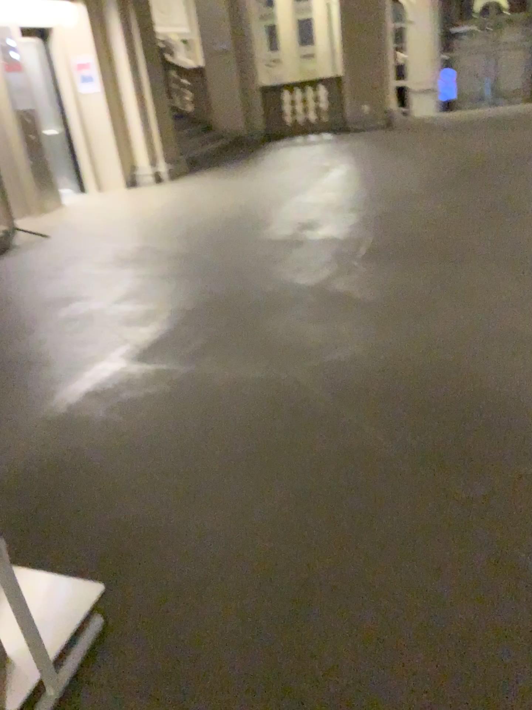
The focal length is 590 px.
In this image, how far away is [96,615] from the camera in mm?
1620

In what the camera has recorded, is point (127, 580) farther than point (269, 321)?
No

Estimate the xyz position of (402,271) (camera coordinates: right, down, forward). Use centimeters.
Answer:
(89, -49, 385)

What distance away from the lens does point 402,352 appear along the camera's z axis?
9.21 feet

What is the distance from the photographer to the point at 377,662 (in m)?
1.38

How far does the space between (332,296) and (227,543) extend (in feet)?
6.79

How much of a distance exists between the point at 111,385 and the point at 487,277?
2276mm

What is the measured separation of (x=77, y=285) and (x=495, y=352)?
3150mm

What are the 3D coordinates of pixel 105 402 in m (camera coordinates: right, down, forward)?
(-0.74, 0.25, 2.75)

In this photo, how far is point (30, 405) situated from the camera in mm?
2826

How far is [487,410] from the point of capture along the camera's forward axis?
2.27m

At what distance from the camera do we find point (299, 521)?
185 centimetres

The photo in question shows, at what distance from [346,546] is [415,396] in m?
0.88

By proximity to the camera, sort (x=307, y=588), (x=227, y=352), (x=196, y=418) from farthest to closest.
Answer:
(x=227, y=352)
(x=196, y=418)
(x=307, y=588)

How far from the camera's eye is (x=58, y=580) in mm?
1573

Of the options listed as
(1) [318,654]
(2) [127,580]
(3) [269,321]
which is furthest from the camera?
(3) [269,321]

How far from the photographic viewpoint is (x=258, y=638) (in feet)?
4.88

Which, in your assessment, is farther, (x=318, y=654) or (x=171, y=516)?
(x=171, y=516)

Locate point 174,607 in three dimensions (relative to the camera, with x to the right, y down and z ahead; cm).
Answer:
(-24, 71, 161)

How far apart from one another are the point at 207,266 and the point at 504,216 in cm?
241

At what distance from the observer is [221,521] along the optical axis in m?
1.90

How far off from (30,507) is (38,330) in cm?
190

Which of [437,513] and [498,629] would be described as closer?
[498,629]
